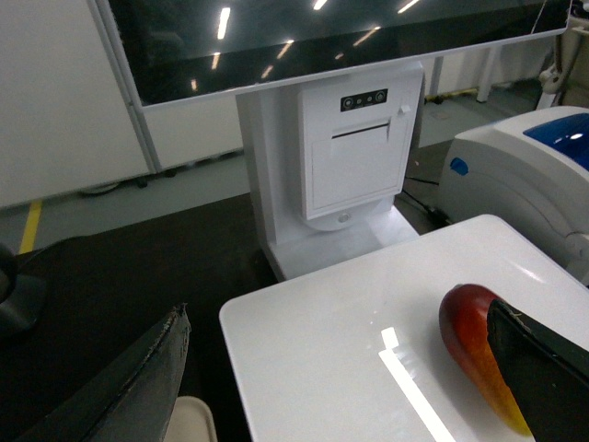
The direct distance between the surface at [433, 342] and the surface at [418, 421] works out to 7.5 cm.
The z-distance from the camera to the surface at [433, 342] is 34.4 cm.
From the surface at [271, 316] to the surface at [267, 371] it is 5.9 cm.
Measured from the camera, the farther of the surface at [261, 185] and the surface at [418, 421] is the surface at [261, 185].
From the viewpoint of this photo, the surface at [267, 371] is 32.7 cm away.
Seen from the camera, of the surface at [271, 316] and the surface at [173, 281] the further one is the surface at [173, 281].
